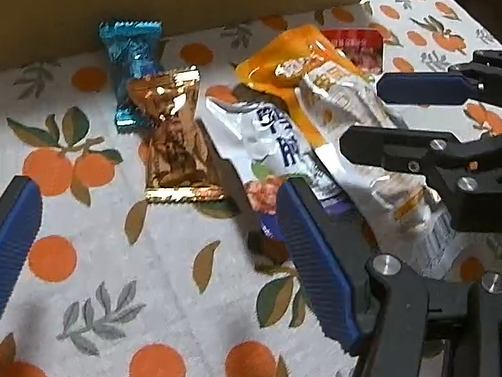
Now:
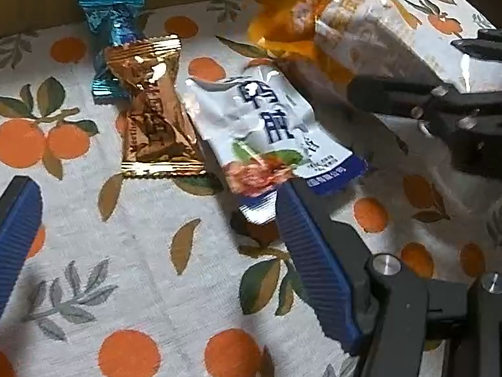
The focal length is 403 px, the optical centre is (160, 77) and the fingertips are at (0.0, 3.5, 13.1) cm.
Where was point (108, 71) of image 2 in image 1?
[130, 101]
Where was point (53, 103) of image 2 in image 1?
[78, 132]
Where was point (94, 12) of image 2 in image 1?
[114, 43]
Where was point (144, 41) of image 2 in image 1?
[165, 73]
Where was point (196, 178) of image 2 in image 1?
[214, 202]
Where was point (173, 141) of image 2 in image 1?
[193, 168]
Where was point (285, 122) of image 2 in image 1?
[298, 148]
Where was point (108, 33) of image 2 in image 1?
[129, 65]
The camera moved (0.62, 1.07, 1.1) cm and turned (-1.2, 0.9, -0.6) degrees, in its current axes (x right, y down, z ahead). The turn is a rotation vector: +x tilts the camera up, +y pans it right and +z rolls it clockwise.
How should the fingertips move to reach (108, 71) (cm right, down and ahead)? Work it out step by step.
In image 1: (130, 101)
Lens distortion: small
Without the rotation = (130, 101) rotated by (1.2, -0.9, 0.6) degrees = (123, 92)
Shift in y = 92 - 71 = 21 px
Pixels from centre = 92 - 77 = 15 px
Depth = (focal length * move down - pixels from centre * move ahead) / shift = (403 * 1.07 - 15 * 1.1) / 21 = (431.21 - 16.5) / 21 = 414.71 / 21 = 19.7 cm
Right of the camera = (x - centre x) * depth / focal length = (108 - 160) * 19.7 / 403 = -2.5 cm
Down from the camera = (y - centre y) * depth / focal length = (71 - 77) * 19.7 / 403 = -0.3 cm
Offset = (right, down, depth) - fingertips = (-2.5, -0.3, 19.7) - (0.0, 3.5, 13.1) = (-2.5, -3.8, 6.6) cm
Between the fingers? no
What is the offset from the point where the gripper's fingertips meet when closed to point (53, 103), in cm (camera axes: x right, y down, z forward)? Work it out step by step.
In image 1: (78, 132)
Lens distortion: small
Without the rotation = (78, 132) rotated by (1.2, -0.9, 0.6) degrees = (71, 123)
Shift in y = 123 - 103 = 20 px
Pixels from centre = 123 - 77 = 46 px
Depth = (focal length * move down - pixels from centre * move ahead) / shift = (403 * 1.07 - 46 * 1.1) / 20 = (431.21 - 50.6) / 20 = 380.61 / 20 = 19.0 cm
Right of the camera: about -5.2 cm
Down from the camera: about 1.2 cm
Offset = (right, down, depth) - fingertips = (-5.2, 1.2, 19.0) - (0.0, 3.5, 13.1) = (-5.2, -2.3, 5.9) cm
Between the fingers? no
